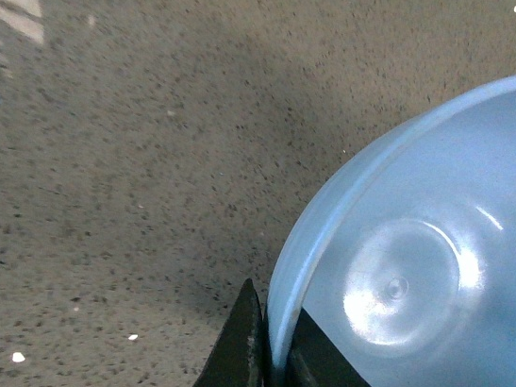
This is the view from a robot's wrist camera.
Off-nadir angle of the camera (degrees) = 31
